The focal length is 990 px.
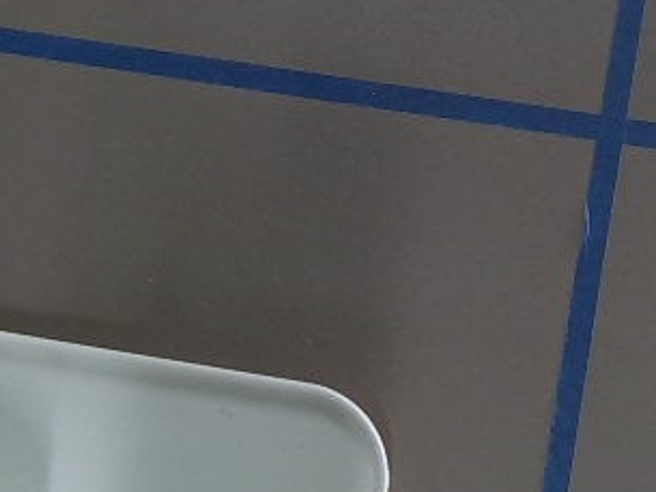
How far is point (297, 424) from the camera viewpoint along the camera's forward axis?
14.93 inches

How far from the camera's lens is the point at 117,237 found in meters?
0.395

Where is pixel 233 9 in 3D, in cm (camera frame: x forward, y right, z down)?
(39.5, -3.7, -9.3)

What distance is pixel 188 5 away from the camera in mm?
397

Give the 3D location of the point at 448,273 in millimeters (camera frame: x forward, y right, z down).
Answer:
(380, 47, 11)

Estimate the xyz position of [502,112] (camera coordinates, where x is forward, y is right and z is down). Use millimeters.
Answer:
(381, 68, -52)

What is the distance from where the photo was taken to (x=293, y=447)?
37.9 centimetres

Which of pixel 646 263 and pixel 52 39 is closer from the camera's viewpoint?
pixel 646 263

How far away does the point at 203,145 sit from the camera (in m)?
0.393

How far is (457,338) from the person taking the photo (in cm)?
37.9

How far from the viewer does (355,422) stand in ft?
1.225

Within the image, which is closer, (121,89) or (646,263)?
(646,263)

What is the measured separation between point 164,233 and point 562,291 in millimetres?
156

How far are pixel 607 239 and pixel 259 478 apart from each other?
6.35 inches

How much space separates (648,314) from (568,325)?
0.031 metres

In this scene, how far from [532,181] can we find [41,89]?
0.643 feet

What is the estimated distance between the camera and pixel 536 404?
14.72 inches

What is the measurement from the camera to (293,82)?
39.0 centimetres

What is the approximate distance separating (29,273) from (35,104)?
6.7 centimetres

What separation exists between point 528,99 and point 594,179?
0.040 meters
